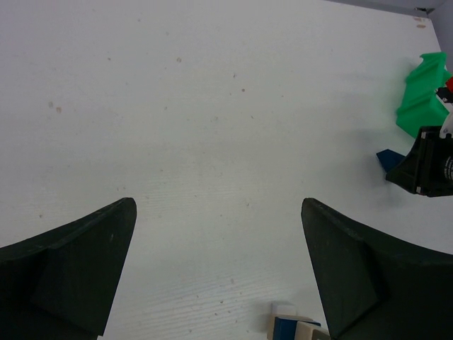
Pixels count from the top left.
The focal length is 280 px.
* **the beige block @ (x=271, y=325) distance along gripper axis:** 1.2 cm.
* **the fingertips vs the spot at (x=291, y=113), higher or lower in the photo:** Lower.
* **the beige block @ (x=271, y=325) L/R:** Right.
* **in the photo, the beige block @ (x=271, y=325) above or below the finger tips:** Below.
